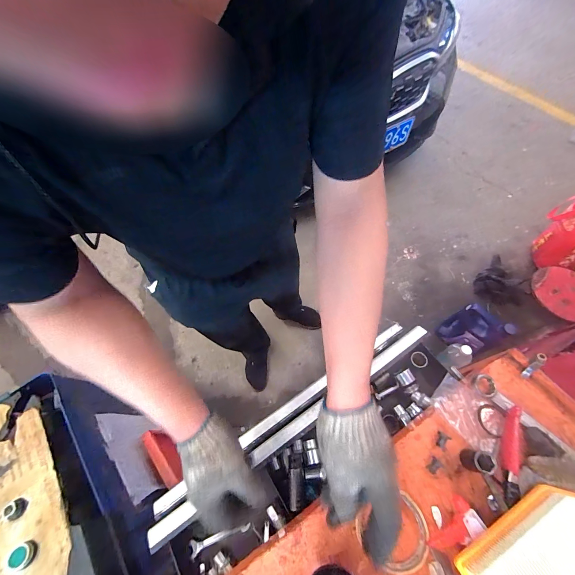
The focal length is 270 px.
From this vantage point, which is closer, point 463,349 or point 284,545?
point 284,545

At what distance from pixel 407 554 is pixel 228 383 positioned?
3.939ft

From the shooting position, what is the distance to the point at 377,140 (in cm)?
30.4

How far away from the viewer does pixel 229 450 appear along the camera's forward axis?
0.335m

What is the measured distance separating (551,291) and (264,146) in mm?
1610

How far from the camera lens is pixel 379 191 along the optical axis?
350 millimetres

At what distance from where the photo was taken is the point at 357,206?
343 mm

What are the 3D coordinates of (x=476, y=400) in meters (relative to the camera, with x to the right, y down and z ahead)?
(0.298, 0.178, 0.421)

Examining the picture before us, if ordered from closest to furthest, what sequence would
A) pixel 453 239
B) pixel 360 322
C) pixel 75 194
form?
pixel 75 194 → pixel 360 322 → pixel 453 239

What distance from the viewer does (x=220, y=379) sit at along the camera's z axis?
1450 mm

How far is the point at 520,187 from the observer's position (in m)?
1.981

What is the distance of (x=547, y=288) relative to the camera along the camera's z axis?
4.167 ft

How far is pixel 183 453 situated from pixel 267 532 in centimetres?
24.0

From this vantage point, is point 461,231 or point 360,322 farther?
point 461,231

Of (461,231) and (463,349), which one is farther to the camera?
(461,231)

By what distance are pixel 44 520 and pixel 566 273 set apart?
2.008 metres

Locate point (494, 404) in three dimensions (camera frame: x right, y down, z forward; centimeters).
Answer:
(32.2, 18.2, 41.6)

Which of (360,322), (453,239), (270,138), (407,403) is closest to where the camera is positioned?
(270,138)

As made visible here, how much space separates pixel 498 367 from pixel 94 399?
854mm

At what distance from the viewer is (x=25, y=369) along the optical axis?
1625 mm

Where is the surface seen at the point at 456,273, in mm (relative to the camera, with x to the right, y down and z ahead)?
(1083, -89, 1716)

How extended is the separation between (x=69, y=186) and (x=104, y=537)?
21.50 inches

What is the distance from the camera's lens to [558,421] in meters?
0.405
